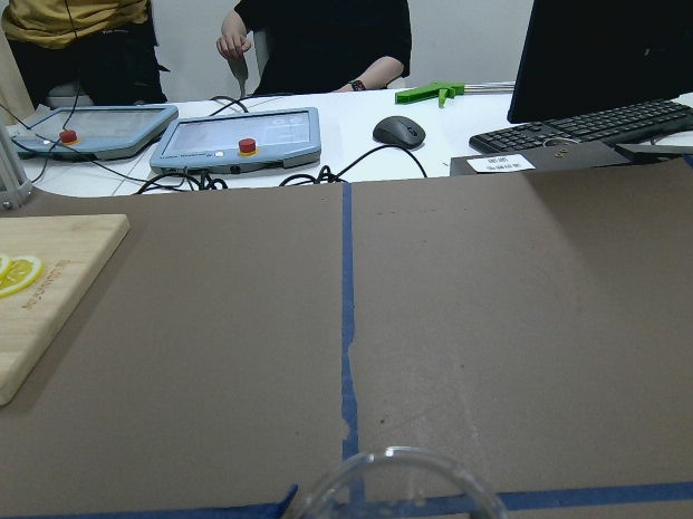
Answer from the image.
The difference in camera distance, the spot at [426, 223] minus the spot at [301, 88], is -1135 millimeters.
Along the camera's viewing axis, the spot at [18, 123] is 1182 millimeters out.
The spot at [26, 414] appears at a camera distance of 352 millimeters.
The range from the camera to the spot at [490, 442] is 315 millimeters.
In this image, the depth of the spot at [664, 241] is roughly 478 millimeters.
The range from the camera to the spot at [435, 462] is 305 millimeters.
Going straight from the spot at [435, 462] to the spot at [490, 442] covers 37 millimeters.
